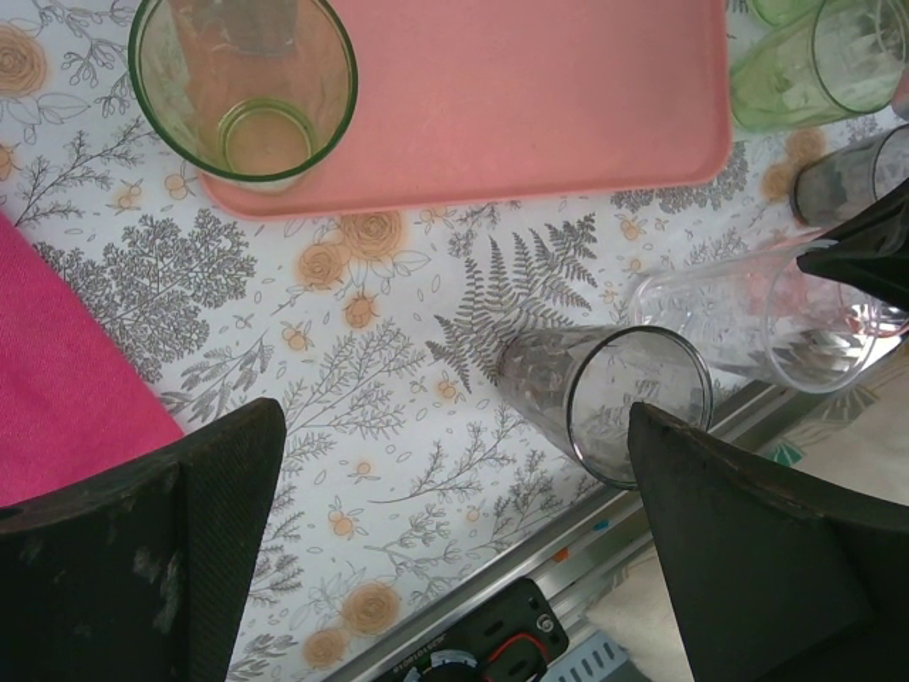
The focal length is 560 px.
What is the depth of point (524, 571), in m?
0.421
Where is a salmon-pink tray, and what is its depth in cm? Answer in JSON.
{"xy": [554, 85], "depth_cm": 39.0}
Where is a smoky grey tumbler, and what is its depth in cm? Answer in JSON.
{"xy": [604, 387], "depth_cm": 28.3}
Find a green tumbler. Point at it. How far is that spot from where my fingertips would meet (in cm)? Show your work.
Where the fingertips would meet: pixel (453, 412), depth ~ 14.9 cm
Green tumbler: pixel (245, 81), depth ~ 31.0 cm
Ahead = object depth - fingertip depth = 31.0 - 14.9 = 16.1 cm
Right of the fingertips ~ -11.6 cm
Down from the fingertips ~ -16.5 cm
Distance = sqrt(ahead**2 + right**2 + down**2) = sqrt(16.1**2 + (-11.6)**2 + (-16.5)**2) = 25.8 cm
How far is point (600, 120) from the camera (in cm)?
40.1
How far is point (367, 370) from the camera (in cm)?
37.7
